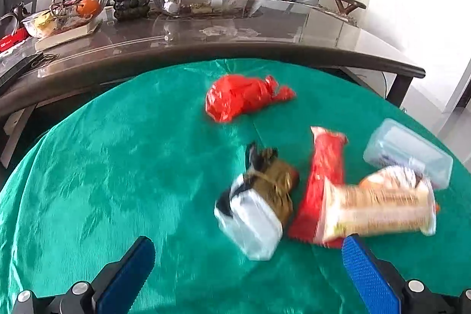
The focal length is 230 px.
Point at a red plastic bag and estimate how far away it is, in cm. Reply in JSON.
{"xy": [242, 97], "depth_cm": 23.2}
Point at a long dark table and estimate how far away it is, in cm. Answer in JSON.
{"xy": [211, 42], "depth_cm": 33.3}
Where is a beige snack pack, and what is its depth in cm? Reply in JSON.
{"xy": [379, 207], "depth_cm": 14.0}
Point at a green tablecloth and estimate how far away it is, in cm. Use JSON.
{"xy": [116, 187], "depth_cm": 17.1}
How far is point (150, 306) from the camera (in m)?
0.12
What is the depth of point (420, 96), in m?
1.78
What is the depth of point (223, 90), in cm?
22.4
